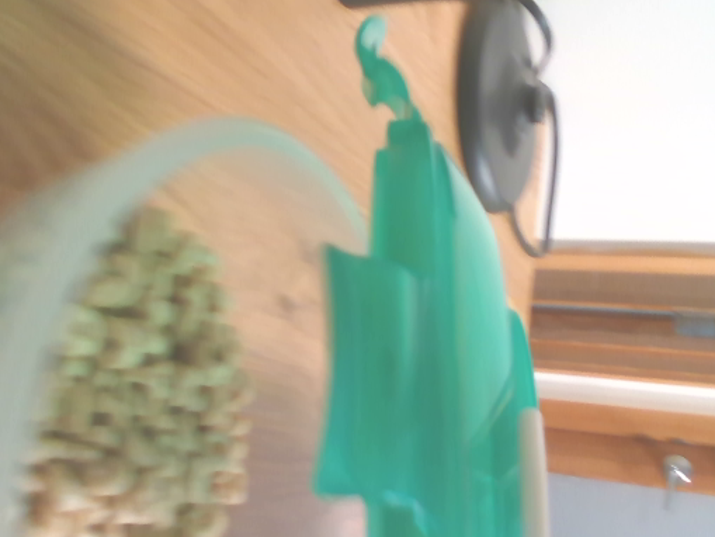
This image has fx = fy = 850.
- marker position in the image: can't see any marker
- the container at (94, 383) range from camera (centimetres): 24
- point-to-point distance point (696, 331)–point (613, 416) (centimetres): 30
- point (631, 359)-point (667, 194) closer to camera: point (667, 194)
